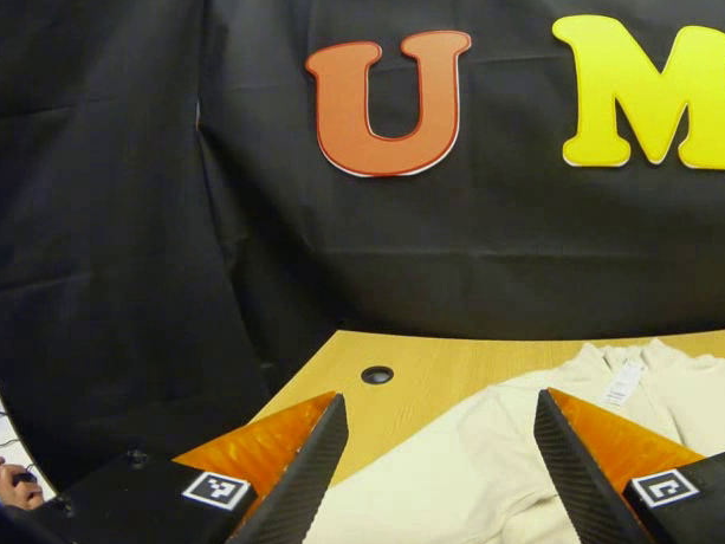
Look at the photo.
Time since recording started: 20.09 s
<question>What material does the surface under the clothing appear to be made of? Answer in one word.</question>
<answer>Wood</answer>
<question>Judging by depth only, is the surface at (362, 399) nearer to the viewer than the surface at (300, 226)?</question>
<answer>yep</answer>
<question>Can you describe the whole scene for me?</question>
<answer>A gripper with two dark, ridged jaws and orange inner parts reaches towards a light wood table with a cream garment lying on it. Behind the table hangs a black cloth backdrop decorated with a large reddish-orange U and a yellow M. Part of a hand can be seen at the lower left edge.</answer>
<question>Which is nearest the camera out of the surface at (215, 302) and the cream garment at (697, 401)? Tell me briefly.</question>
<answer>The closer one is the cream garment at (697, 401).</answer>
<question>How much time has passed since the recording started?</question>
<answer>20.09 seconds</answer>
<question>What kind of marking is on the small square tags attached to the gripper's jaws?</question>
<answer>They carry a blocky black-and-white pattern, like a fiducial marker.</answer>
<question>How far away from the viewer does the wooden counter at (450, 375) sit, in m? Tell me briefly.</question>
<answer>Around 0.558 m.</answer>
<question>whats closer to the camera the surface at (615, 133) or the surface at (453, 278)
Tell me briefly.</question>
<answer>The surface at (615, 133).</answer>
